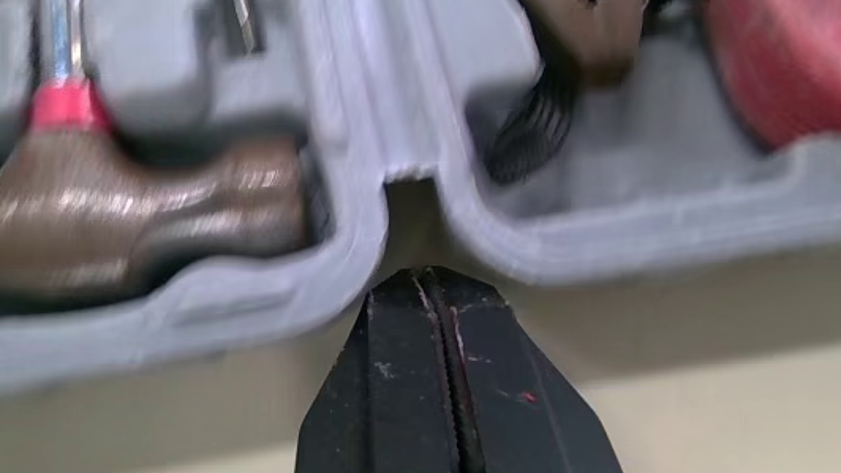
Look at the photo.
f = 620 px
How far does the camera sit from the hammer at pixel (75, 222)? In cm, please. It's 8.9 centimeters away.
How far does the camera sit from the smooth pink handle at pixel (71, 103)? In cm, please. It's 9.8 centimeters away.
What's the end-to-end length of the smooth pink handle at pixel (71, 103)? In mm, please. Approximately 11 millimeters.
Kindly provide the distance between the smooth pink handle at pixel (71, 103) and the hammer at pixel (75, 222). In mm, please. approx 21 millimeters
